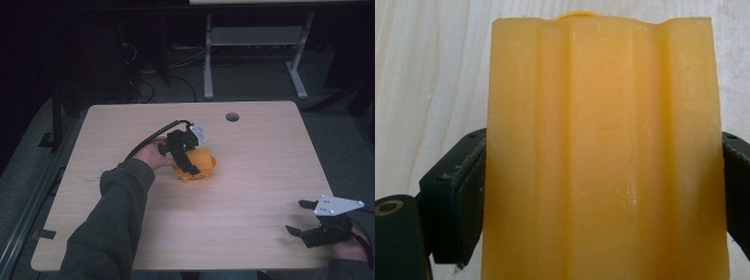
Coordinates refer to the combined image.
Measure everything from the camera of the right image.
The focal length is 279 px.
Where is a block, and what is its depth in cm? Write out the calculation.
Position in the image: (603, 151)
Endpoints: (487, 146), (721, 146)
Size in pixels = 721 − 487 = 234 px
True size ≈ 6.3 cm
Depth = focal length × true size / size in pixels = 279 × 6.3 / 234 = 7.5 cm
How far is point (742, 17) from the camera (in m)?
0.179
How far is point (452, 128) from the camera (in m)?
0.169
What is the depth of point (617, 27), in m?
0.075
